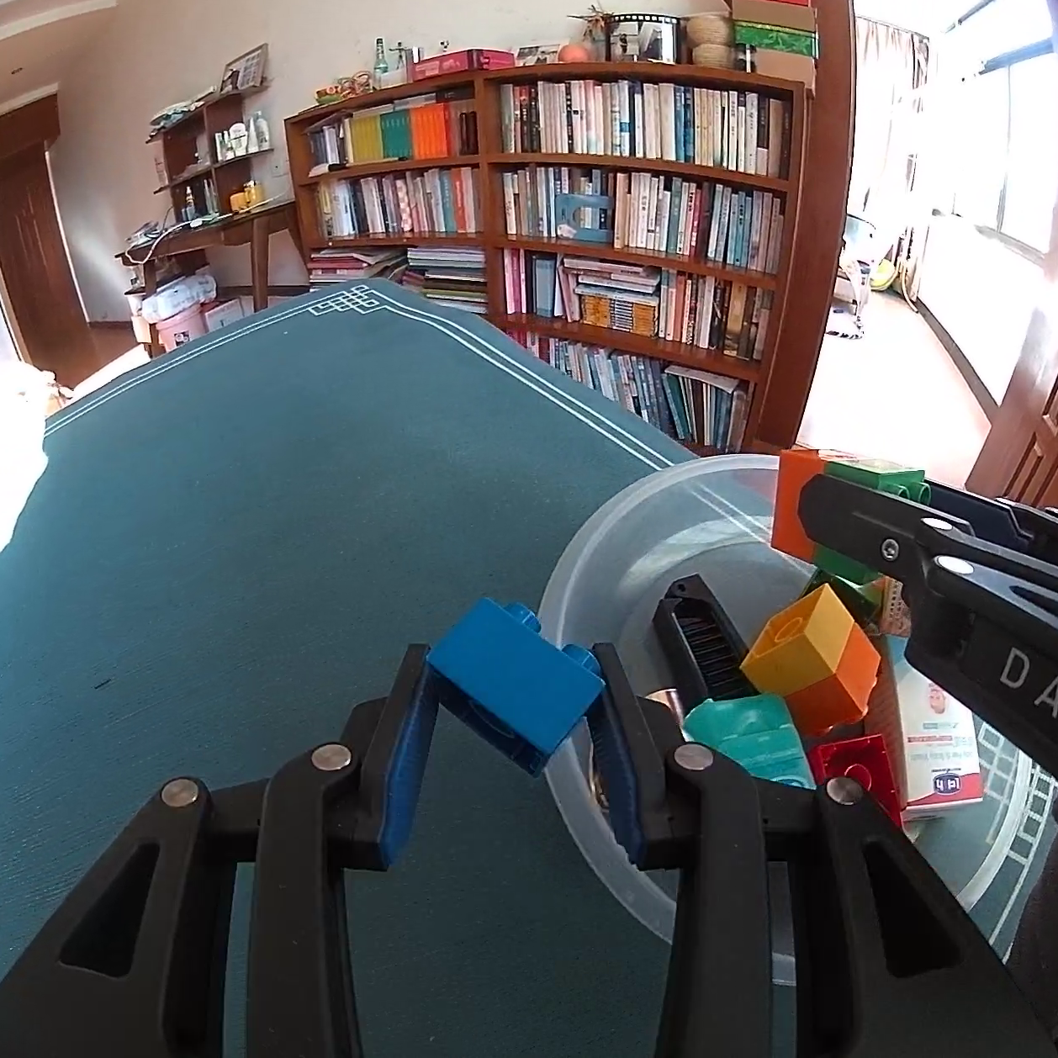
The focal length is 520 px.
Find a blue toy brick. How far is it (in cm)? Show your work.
Location: (521, 691)
Edges: (451, 628), (574, 725)
Apparent size = √((574 - 451)² + (725 - 628)²) = 157 px
Physical size ≈ 3.0 cm
Depth = focal length × physical size / apparent size = 520 × 3.0 / 157 = 9.9 cm
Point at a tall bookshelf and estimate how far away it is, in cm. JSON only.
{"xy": [494, 160], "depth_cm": 111.2}
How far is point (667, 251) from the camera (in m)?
1.125
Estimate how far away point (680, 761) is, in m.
0.073
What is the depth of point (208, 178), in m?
1.598
